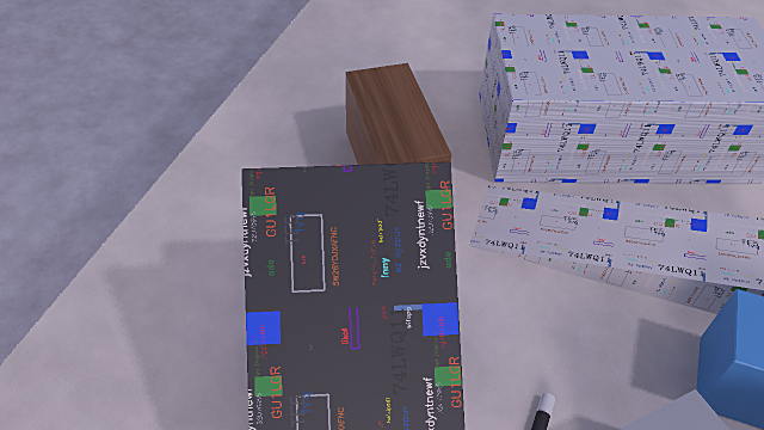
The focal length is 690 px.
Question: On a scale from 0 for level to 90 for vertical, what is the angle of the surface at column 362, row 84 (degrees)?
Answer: About 0°

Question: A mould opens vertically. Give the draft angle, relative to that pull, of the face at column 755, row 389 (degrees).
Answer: About 0°

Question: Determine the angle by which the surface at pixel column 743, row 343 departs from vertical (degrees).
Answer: About 89°

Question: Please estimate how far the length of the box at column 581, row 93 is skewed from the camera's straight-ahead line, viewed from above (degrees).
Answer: About 87°

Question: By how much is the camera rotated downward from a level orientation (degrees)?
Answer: About 49°

